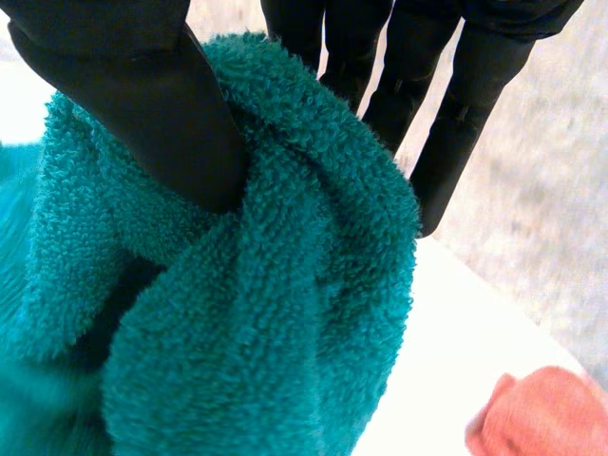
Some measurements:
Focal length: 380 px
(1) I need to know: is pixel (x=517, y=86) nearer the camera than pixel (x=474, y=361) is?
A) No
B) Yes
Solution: A
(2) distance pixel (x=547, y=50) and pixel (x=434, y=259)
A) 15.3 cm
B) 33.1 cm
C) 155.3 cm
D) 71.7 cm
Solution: B
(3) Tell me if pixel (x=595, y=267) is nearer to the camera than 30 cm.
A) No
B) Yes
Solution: A
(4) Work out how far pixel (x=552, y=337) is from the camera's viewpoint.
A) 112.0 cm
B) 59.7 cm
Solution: B
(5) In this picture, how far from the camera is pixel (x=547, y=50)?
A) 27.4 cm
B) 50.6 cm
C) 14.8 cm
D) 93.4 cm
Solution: B
